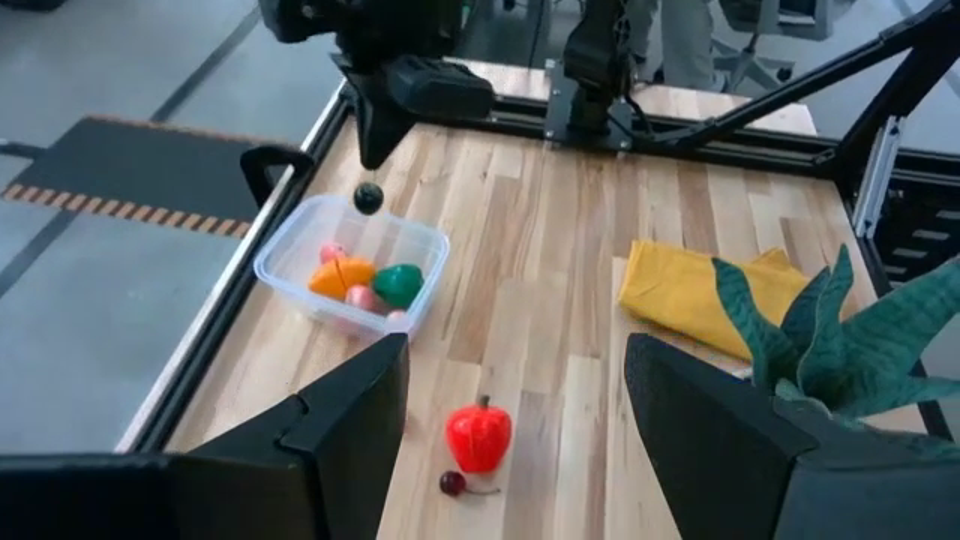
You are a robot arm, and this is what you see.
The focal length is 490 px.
<question>Is the tool tip left of the tub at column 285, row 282? Answer yes or no.</question>
<answer>no</answer>
<question>How far ahead of the fingertips is the tub, measured along the gripper's pointing direction? Tell me briefly.</question>
<answer>Close to 352 millimeters.</answer>
